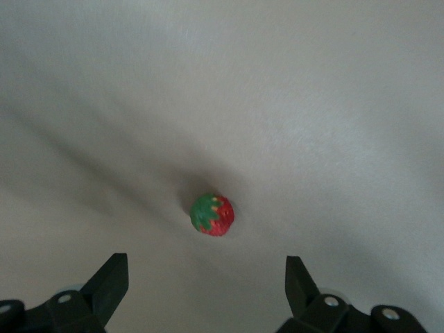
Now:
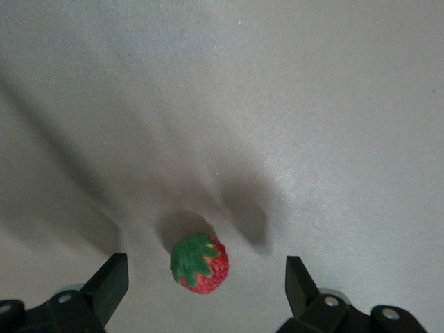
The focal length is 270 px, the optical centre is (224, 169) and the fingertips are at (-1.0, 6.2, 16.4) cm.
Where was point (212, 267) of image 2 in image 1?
[219, 213]
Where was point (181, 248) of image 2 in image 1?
[194, 206]
